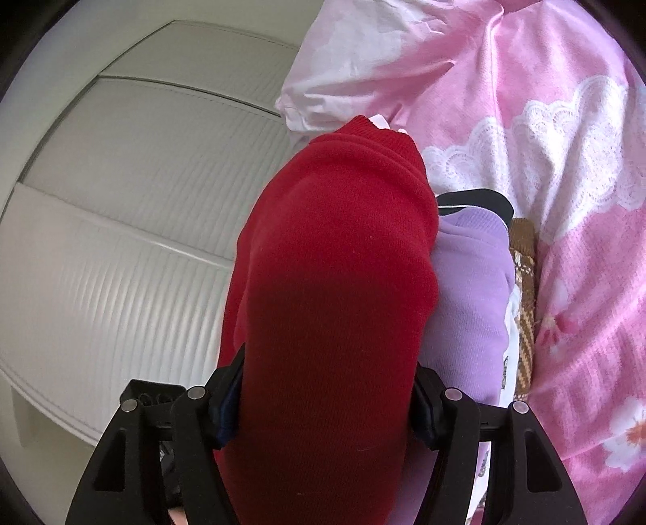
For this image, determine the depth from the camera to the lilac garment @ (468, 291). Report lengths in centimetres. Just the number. 9.0
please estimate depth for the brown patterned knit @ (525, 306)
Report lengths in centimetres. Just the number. 11.6
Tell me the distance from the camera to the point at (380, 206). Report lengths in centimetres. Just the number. 8.6
